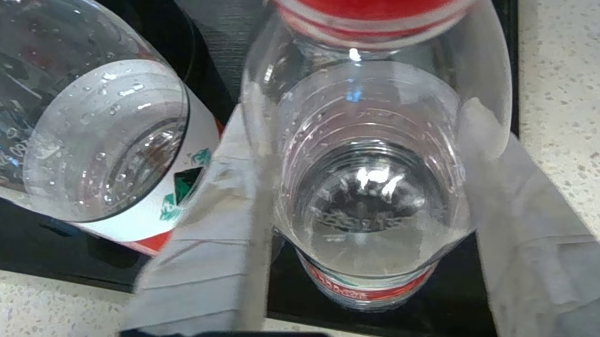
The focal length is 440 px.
Q: does the surface at (x=11, y=20) sit further than 3.3 inches away from the lens
A: yes
Q: How far away from the viewer does the surface at (x=82, y=209) sit? Tell me briefly.
A: Roughly 5.5 inches from the viewpoint.
Q: Give me the range from the camera to the surface at (x=126, y=206). Tell me briefly.
A: 5.8 inches, roughly.
Q: Roughly how far is the surface at (x=126, y=206) from the surface at (x=178, y=106) in the actual scene? Tell me briefly.
A: Roughly 1.4 inches.
Q: Which lies at a shorter distance from the camera: the surface at (x=585, y=54) or the surface at (x=178, y=106)? Tell me briefly.
A: the surface at (x=178, y=106)
